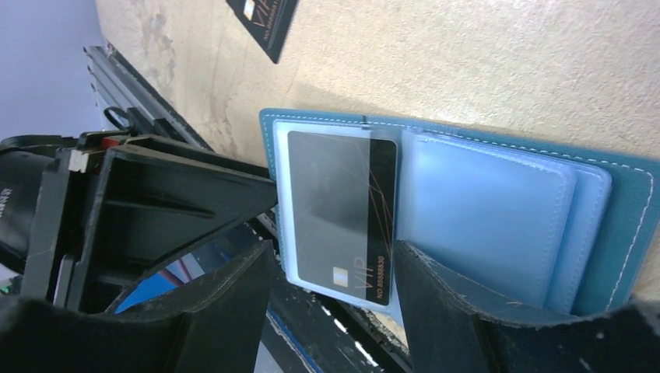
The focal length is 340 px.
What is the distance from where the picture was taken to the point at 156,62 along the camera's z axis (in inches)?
13.17

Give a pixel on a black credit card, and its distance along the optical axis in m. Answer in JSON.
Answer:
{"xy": [335, 210], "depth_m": 0.165}

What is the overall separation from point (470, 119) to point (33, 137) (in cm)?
36.4

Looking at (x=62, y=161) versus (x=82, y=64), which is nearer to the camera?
(x=62, y=161)

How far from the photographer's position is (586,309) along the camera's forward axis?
10.7 cm

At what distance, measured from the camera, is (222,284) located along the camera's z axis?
89 mm

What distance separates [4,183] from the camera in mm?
156

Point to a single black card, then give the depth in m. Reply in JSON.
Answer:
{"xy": [265, 23], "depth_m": 0.189}

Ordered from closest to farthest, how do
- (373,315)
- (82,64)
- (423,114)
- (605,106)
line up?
1. (605,106)
2. (423,114)
3. (373,315)
4. (82,64)

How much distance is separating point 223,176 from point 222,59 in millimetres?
114

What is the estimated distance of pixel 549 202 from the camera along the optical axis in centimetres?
10.2

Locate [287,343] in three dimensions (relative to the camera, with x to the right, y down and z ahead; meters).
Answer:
(-0.039, 0.121, 0.268)

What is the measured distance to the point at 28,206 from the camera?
15.6 centimetres

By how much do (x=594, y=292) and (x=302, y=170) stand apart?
0.123 meters

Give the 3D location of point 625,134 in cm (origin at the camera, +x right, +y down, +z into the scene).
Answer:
(7.9, -1.6, 9.1)

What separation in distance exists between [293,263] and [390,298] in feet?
0.188

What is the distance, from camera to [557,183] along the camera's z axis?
9.9 centimetres

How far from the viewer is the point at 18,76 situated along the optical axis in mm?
478

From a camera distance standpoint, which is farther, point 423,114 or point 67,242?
point 67,242
